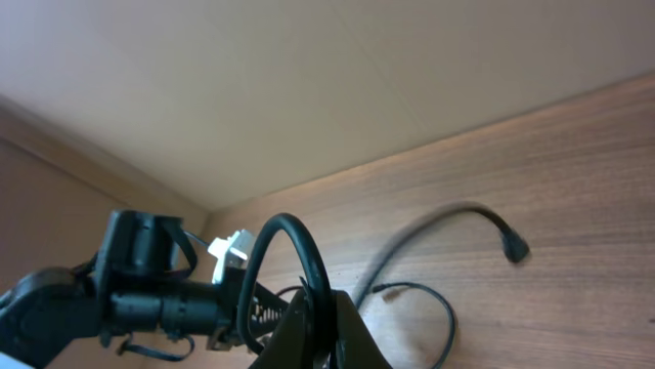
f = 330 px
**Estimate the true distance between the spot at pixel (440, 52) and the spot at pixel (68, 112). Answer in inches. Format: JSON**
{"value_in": 34.9}

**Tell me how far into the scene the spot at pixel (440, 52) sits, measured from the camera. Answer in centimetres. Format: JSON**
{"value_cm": 48.6}

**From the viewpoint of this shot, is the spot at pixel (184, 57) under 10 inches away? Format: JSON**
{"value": false}

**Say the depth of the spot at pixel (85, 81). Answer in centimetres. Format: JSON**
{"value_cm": 71.5}

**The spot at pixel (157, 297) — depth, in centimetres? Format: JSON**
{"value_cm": 33.6}

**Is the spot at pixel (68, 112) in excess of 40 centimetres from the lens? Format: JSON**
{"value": true}

